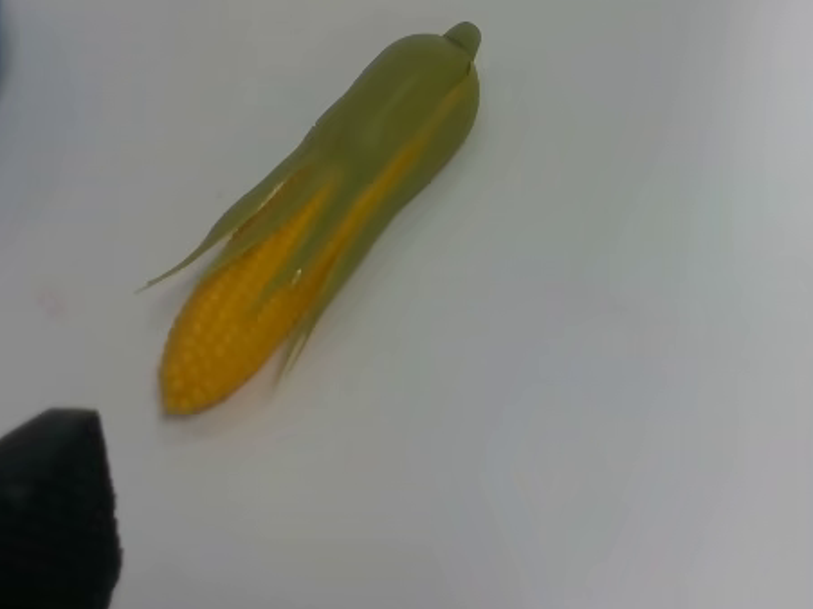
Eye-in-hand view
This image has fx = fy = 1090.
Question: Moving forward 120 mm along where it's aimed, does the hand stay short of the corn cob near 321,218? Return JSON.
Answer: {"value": true}

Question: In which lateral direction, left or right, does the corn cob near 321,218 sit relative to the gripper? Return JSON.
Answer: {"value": "left"}

